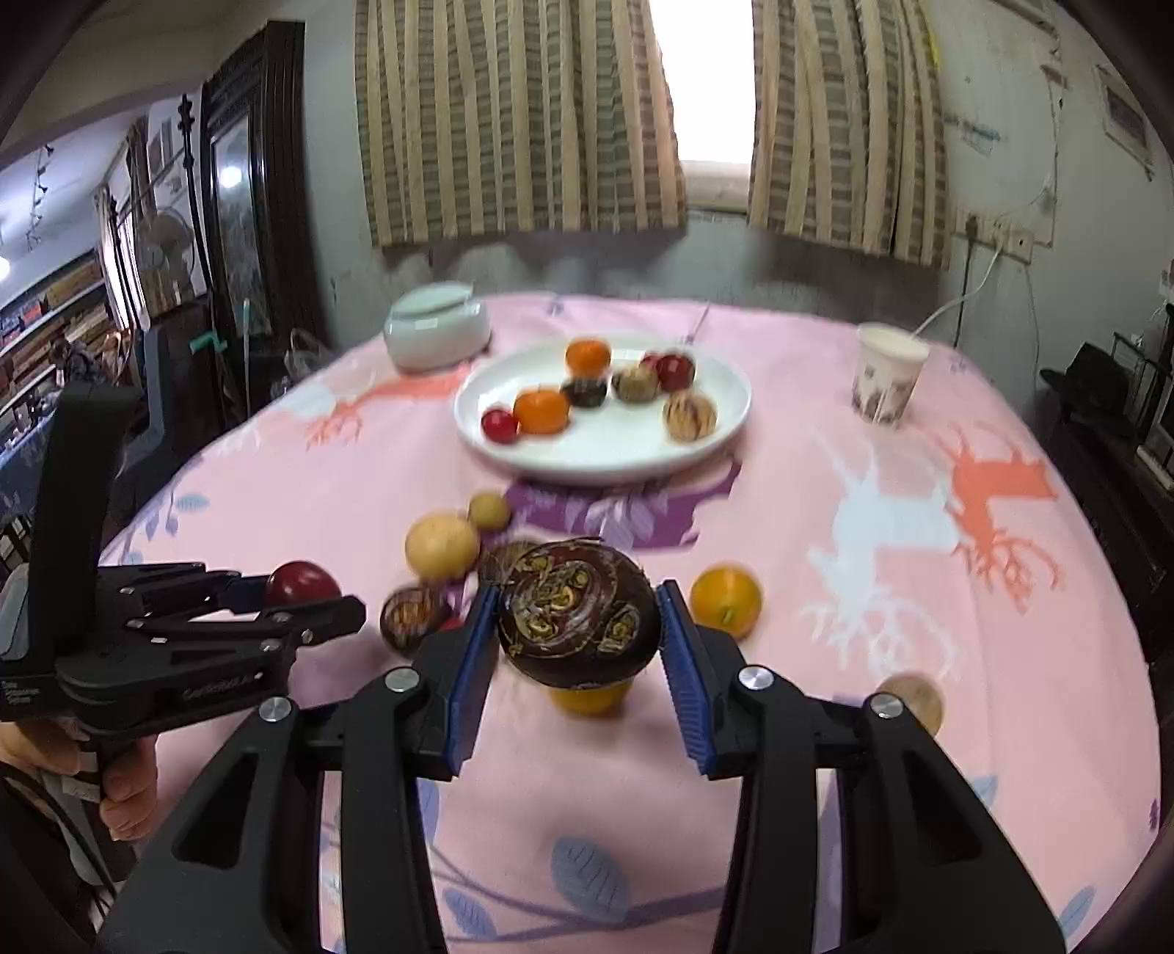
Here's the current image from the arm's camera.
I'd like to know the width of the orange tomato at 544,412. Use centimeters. 4.5 centimeters
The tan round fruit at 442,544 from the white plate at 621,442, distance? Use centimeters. 17.1 centimeters
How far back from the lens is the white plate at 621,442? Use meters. 0.360 meters
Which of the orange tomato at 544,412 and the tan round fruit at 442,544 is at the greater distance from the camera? the orange tomato
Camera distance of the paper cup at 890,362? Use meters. 0.306 meters
